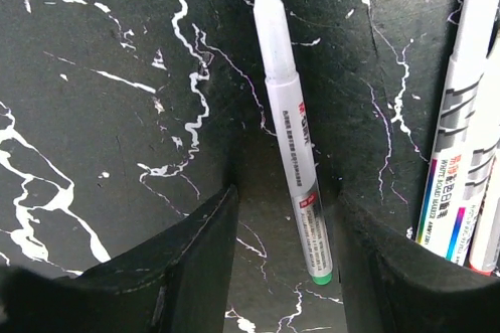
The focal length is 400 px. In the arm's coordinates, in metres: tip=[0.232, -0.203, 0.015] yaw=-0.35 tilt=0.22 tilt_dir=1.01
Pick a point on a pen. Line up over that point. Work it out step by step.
Pen: at (291, 130)
Where the gripper would land: (283, 192)
Gap right in the picture ≈ 0.003 m
Gap up in the picture ≈ 0.036 m
Picture right, in the arm's axes = (cos(yaw), sin(yaw)) = (cos(-0.35), sin(-0.35)) = (0.939, -0.343)
Picture up, in the arm's axes = (-sin(yaw), cos(yaw)) = (0.343, 0.939)
Move = gap right × picture right + gap up × picture up = 0.003 × (0.939, -0.343) + 0.036 × (0.343, 0.939) = (0.015, 0.033) m
New position = tip + move = (0.232, -0.203) + (0.015, 0.033) = (0.247, -0.170) m
Distance to move = √(0.015² + 0.033²) = 0.036 m
Already lined up (within 0.02 m)? 0.036 ≥ 0.02, so no
